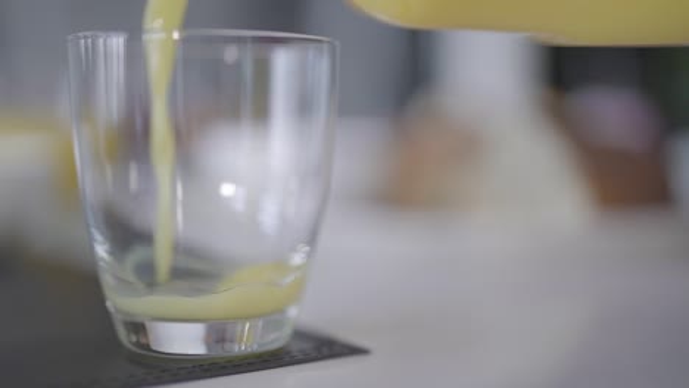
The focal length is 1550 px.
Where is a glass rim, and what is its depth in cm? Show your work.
Location: (215, 34)
Edges: (71, 34), (336, 43)
Size in the image = √((336 - 71)² + (43 - 34)²) = 265 px
Actual size ≈ 8.3 cm
Depth = focal length × actual size / size in the image = 1550 × 8.3 / 265 = 48.5 cm
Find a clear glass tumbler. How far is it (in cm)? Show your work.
Location: (206, 185)
Edges: (200, 356), (206, 30)
Size in the image = √((206 - 200)² + (356 - 30)²) = 326 px
Actual size ≈ 10.2 cm
Depth = focal length × actual size / size in the image = 1550 × 10.2 / 326 = 48.5 cm
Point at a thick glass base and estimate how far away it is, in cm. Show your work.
Location: (205, 335)
Edges: (118, 335), (290, 334)
Size in the image = √((290 - 118)² + (335 - 334)²) = 172 px
Actual size ≈ 5.3 cm
Depth = focal length × actual size / size in the image = 1550 × 5.3 / 172 = 47.8 cm
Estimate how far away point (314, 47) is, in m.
0.494
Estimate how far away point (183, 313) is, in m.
0.471
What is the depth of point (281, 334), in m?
0.497
